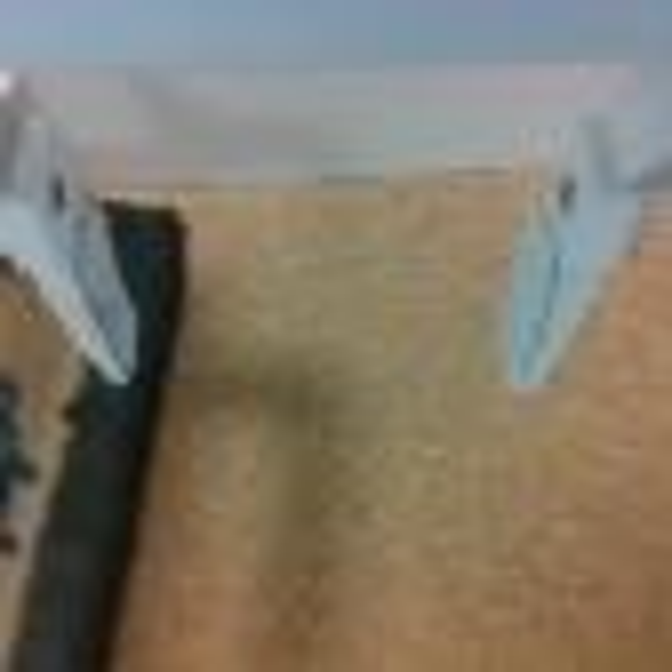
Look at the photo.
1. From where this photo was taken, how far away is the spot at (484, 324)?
473 mm
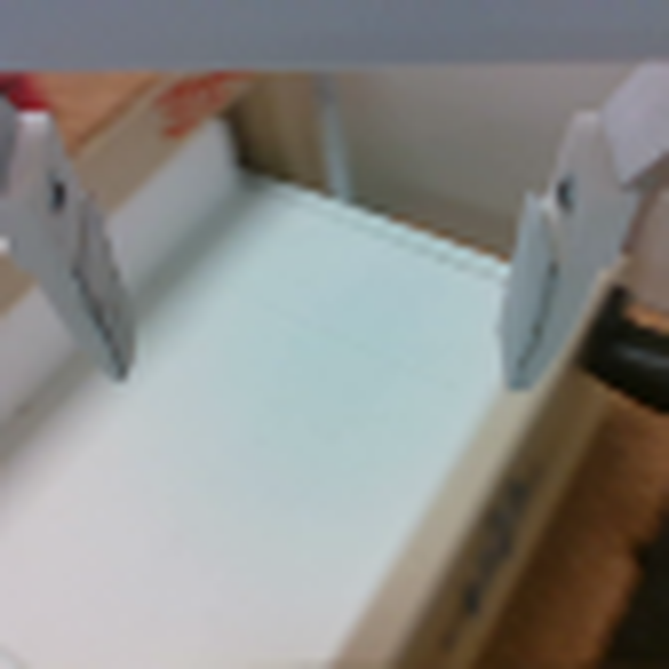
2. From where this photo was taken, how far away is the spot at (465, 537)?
295 mm
